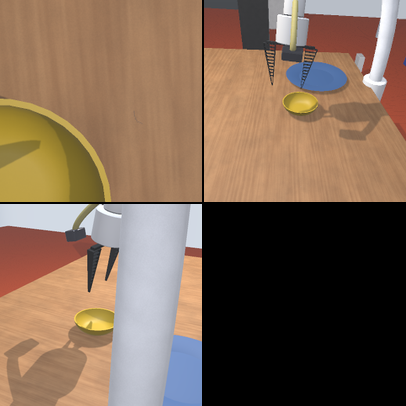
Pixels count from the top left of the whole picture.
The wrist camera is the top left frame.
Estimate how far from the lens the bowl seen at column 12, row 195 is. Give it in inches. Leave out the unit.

7.9

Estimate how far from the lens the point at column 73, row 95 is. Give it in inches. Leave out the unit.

7.9

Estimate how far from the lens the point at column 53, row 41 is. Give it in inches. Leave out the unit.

7.7

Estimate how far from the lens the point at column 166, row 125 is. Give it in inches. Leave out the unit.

8.3

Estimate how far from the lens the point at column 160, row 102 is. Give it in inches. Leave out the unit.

8.2

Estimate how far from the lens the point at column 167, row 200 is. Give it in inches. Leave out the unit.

8.5

